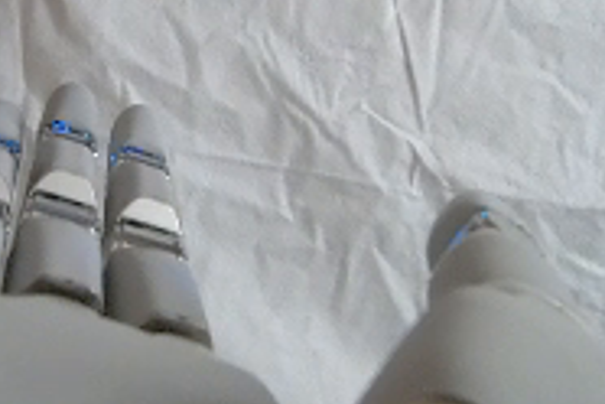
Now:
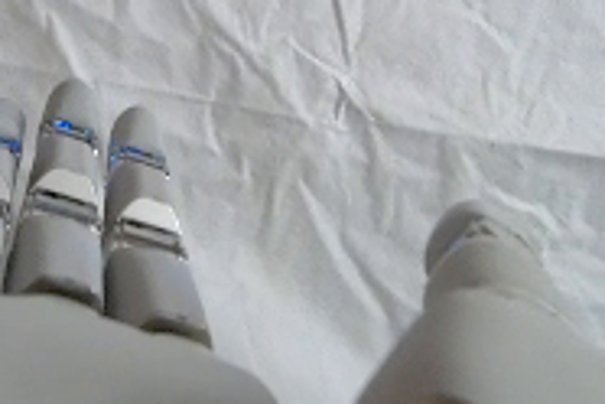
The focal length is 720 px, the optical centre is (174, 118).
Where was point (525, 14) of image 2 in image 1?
[600, 75]
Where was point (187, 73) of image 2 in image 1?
[260, 140]
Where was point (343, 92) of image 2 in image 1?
[417, 157]
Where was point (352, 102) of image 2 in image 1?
[427, 167]
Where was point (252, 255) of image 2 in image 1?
[326, 325]
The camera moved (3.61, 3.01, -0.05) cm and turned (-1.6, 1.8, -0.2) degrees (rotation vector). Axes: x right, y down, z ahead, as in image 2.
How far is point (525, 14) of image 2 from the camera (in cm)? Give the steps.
In image 1: (600, 75)
Lens distortion: small, but non-square pixels can throw off triangulation
Depth ≈ 55.9 cm
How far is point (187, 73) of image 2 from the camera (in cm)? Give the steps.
In image 1: (260, 140)
Lens distortion: small
Without the rotation = (260, 140) rotated by (1.6, -1.8, 0.2) degrees = (237, 120)
Shift in x = 237 − 187 = 50 px
Pixels from centre = 237 − 174 = 63 px
Depth = (focal length × move right − pixels from centre × move ahead) / shift = (720 × 3.61 − 63 × (-0.05)) / 50 = (2599.2 − (-3.15)) / 50 = 2602.35 / 50 = 52.0 cm
